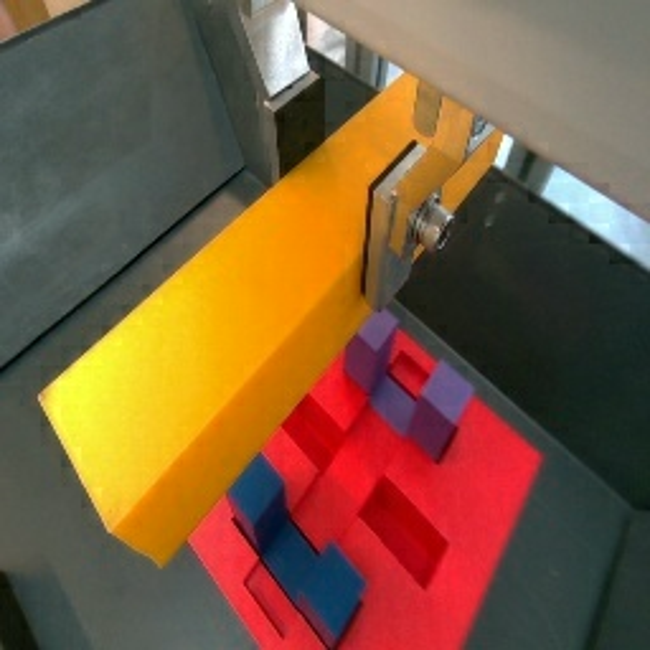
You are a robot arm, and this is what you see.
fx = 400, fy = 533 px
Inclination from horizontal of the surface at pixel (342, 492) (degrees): 1
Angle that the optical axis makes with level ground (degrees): 55
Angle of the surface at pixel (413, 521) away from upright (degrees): 2
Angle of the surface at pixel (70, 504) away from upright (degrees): 90
